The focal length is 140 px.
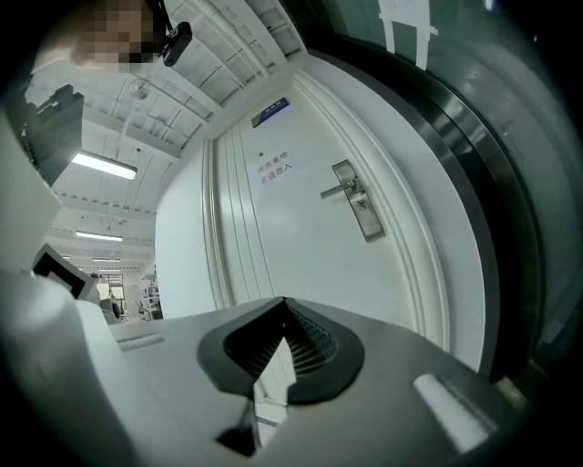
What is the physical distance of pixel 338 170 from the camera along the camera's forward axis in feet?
1.689

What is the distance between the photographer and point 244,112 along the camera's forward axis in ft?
2.759

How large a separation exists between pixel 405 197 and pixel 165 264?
1.981 m

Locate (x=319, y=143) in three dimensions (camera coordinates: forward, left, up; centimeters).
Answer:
(56.8, -13.7, 40.2)

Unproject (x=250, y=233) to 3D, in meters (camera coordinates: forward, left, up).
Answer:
(0.692, 0.204, -0.018)

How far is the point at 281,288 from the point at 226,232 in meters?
0.471

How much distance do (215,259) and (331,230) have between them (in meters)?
0.663

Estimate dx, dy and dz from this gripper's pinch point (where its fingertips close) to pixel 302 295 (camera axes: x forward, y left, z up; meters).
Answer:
(0.422, -0.061, -0.215)

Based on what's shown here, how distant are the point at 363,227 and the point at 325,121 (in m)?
0.535

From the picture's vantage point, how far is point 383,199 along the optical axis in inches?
15.86

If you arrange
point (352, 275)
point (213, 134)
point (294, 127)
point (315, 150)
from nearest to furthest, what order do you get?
point (352, 275) → point (315, 150) → point (294, 127) → point (213, 134)

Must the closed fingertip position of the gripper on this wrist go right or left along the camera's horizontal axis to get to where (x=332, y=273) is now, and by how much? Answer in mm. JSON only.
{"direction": "right", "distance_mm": 165}

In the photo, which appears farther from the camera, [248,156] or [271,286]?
[248,156]

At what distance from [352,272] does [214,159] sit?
1.196 m

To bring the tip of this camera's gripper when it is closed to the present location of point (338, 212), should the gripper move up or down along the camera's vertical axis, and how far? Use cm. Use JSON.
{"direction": "up", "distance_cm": 12.0}

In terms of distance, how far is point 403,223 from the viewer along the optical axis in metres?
0.363

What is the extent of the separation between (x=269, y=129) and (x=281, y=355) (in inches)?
48.44

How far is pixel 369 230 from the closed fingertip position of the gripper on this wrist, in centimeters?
44.1

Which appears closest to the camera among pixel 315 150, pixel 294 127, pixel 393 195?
pixel 393 195

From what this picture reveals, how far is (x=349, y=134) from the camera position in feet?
1.529

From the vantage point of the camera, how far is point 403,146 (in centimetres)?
37.2

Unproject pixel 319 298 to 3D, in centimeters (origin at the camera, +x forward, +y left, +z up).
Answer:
(49.7, -11.5, -26.6)

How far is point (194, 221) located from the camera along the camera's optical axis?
0.908m

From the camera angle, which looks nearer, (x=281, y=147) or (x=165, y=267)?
(x=281, y=147)

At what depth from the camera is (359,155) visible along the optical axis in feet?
1.473

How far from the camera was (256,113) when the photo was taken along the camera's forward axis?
80.8 cm

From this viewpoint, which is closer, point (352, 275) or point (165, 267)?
point (352, 275)
